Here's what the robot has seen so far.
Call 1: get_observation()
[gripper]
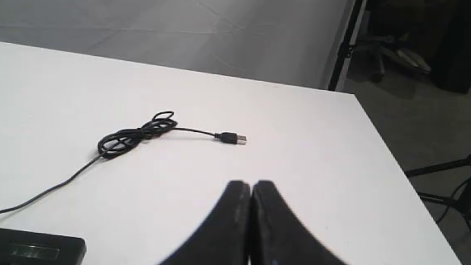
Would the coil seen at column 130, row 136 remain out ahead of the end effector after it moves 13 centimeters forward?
yes
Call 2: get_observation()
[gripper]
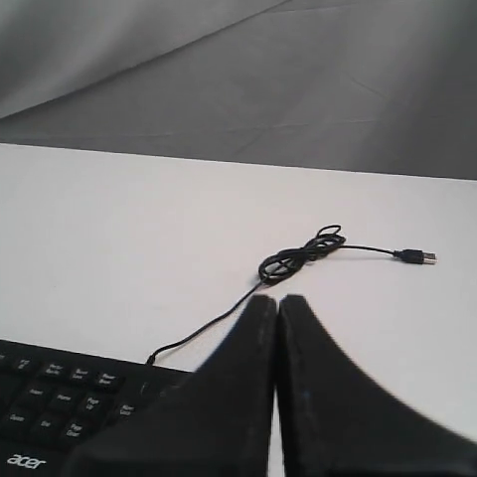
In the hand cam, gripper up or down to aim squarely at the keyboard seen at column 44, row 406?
Down in the wrist-cam view.
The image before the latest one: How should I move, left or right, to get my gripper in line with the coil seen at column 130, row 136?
Looks like left.
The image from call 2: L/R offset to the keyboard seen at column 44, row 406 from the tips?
For the keyboard seen at column 44, row 406: 12.5 centimeters left.
